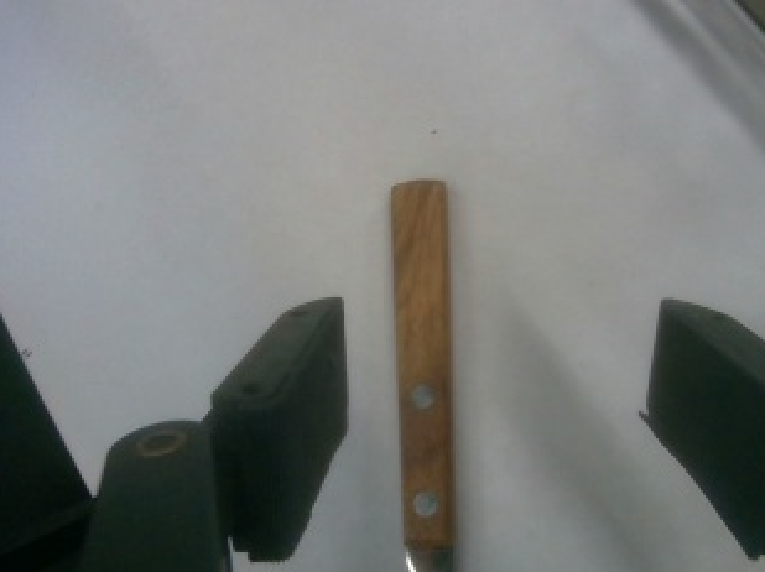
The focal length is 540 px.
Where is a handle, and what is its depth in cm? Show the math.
Location: (422, 360)
Edges: (400, 388), (452, 386)
Size in the image = sqrt((452 - 400)**2 + (388 - 386)**2) = 52 px
Real size ~ 1.4 cm
Depth = focal length * real size / size in the image = 540 * 1.4 / 52 = 14.5 cm
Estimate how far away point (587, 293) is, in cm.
15.5
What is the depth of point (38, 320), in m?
0.17
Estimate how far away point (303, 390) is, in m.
0.08
